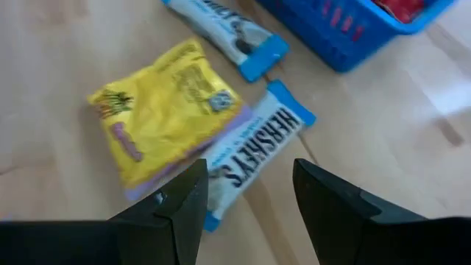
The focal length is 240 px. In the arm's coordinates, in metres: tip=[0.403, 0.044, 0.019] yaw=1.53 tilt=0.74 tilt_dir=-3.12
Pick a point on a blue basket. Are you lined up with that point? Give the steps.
Blue basket: pixel (346, 28)
Going straight down, the gripper lands at: (256, 177)
Gap right in the image: about 0.047 m
Gap up in the image: about 0.069 m
Image right, in the arm's axes = (cos(yaw), sin(yaw)) = (cos(1.53), sin(1.53)) = (0.041, 0.999)
Image up, in the arm's axes = (-sin(yaw), cos(yaw)) = (-0.999, 0.041)
Move = gap right * image right + gap up * image up = 0.047 * (0.041, 0.999) + 0.069 * (-0.999, 0.041) = (-0.067, 0.050) m
Goal = tip + move = (0.403, 0.044) + (-0.067, 0.050) = (0.336, 0.094) m
Length of the move = sqrt((-0.067)^2 + 0.050^2) = 0.084 m
Lined up (within 0.02 m)? 0.084 >= 0.02, so no
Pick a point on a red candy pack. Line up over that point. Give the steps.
Red candy pack: pixel (398, 11)
Going straight down, the gripper lands at: (256, 177)
Gap right in the image: about 0.099 m
Gap up in the image: about 0.109 m
Image right, in the arm's axes = (cos(yaw), sin(yaw)) = (cos(1.53), sin(1.53)) = (0.041, 0.999)
Image up, in the arm's axes = (-sin(yaw), cos(yaw)) = (-0.999, 0.041)
Move = gap right * image right + gap up * image up = 0.099 * (0.041, 0.999) + 0.109 * (-0.999, 0.041) = (-0.105, 0.103) m
Goal = tip + move = (0.403, 0.044) + (-0.105, 0.103) = (0.298, 0.147) m
Length of the move = sqrt((-0.105)^2 + 0.103^2) = 0.147 m
Lined up before the move (within 0.02 m)? 0.147 >= 0.02, so no
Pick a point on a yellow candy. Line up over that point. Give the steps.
Yellow candy: pixel (167, 107)
Going straight down, the gripper lands at: (256, 177)
Gap right in the image: about -0.044 m
Gap up in the image: about 0.033 m
Image right, in the arm's axes = (cos(yaw), sin(yaw)) = (cos(1.53), sin(1.53)) = (0.041, 0.999)
Image up, in the arm's axes = (-sin(yaw), cos(yaw)) = (-0.999, 0.041)
Move = gap right * image right + gap up * image up = -0.044 * (0.041, 0.999) + 0.033 * (-0.999, 0.041) = (-0.035, -0.043) m
Goal = tip + move = (0.403, 0.044) + (-0.035, -0.043) = (0.368, 0.001) m
Length of the move = sqrt((-0.035)^2 + (-0.043)^2) = 0.055 m
Lined up before the move (within 0.02 m)? 0.055 >= 0.02, so no
